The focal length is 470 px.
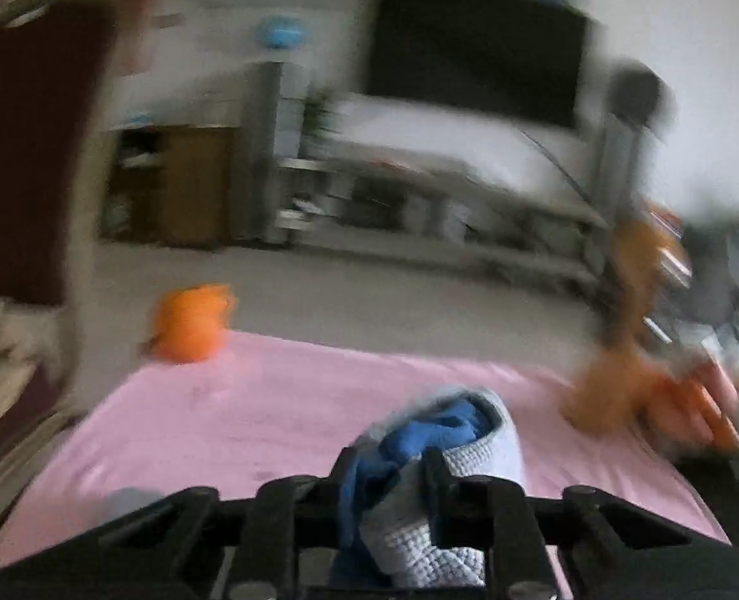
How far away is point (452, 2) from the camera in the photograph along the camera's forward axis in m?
2.053

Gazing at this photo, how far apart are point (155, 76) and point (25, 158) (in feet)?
7.559

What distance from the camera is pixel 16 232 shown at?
470 mm

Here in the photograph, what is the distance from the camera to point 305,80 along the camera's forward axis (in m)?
2.272

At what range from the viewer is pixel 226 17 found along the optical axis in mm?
2185

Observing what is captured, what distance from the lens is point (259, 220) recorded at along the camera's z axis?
7.791ft

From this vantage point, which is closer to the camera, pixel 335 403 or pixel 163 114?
pixel 335 403

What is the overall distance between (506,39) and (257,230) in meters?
1.605

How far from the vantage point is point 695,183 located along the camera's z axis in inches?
86.35

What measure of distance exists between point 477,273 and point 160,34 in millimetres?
2257

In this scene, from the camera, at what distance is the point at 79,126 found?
450 millimetres

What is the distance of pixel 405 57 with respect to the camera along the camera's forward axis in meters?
2.175

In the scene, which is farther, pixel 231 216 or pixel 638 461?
pixel 231 216

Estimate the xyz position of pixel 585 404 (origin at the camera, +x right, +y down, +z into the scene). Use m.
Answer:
(0.259, 0.123, 0.524)

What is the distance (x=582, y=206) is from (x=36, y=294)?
7.474 ft

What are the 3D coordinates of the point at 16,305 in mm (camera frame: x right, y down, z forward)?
(-445, -5, 482)

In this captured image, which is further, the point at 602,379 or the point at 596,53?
the point at 596,53

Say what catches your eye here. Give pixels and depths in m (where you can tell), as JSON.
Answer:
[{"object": "garment", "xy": [449, 433]}, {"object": "orange plush toy", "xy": [190, 322], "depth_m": 0.545}, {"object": "television", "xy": [474, 50], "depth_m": 2.124}]
